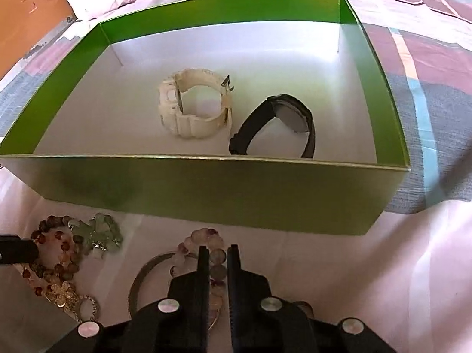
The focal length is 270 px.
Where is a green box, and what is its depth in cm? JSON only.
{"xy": [268, 192], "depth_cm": 12.0}
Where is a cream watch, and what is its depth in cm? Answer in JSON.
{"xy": [182, 125], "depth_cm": 19.4}
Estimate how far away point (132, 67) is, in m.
0.296
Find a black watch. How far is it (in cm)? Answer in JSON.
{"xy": [284, 107], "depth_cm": 17.3}
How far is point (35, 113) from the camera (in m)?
0.195
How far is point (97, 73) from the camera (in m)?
0.267
